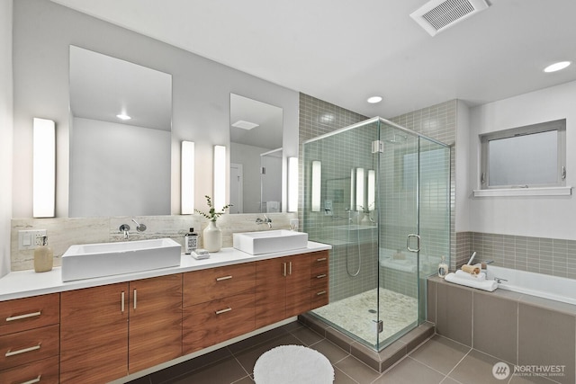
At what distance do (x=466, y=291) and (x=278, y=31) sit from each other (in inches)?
112

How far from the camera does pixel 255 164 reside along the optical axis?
2.52 metres

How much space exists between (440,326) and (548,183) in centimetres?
194

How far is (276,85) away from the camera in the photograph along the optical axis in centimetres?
269

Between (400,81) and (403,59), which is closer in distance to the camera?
(403,59)

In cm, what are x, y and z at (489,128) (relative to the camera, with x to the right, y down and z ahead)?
(243, -77, 302)

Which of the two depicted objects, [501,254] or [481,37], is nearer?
[481,37]

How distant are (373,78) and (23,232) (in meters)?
3.02

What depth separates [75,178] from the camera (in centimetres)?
168

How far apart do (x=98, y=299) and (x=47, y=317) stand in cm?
20

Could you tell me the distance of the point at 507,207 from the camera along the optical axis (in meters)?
2.88

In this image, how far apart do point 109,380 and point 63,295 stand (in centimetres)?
53

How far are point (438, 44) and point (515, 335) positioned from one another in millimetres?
2457

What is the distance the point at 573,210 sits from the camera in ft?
8.11

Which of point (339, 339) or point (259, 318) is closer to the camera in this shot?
point (259, 318)

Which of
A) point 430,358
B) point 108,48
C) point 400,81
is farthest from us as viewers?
point 400,81

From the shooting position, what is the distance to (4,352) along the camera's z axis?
1.11 m

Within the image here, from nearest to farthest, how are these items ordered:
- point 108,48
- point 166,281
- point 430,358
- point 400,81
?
point 166,281, point 108,48, point 430,358, point 400,81

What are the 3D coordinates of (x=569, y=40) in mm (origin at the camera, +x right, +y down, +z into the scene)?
(2113, -1136, 1876)

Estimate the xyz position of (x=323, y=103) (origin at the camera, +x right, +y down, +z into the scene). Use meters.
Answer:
(0.44, -1.10, 3.11)

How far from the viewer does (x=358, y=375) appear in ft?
6.32

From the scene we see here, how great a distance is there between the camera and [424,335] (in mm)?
2412

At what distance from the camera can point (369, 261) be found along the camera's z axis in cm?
252
